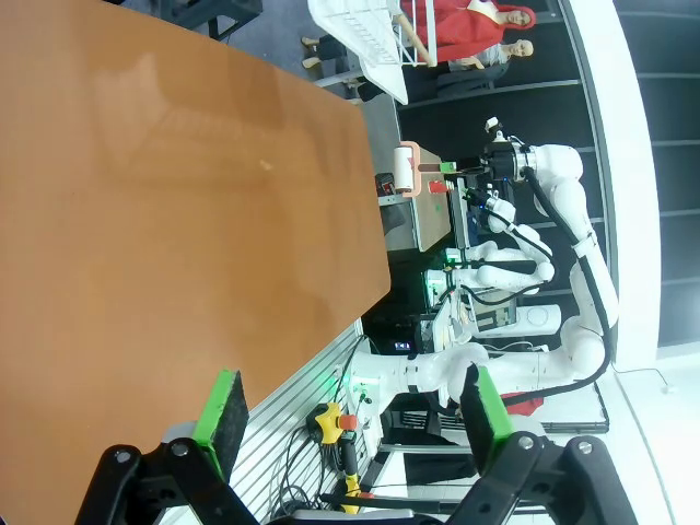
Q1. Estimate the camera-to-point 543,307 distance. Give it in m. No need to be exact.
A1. about 3.3 m

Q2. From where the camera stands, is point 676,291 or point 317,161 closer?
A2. point 317,161

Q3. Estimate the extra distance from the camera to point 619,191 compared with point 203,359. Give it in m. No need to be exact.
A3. about 2.6 m

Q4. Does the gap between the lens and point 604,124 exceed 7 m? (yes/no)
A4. no

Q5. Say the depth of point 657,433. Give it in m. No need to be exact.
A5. about 2.3 m

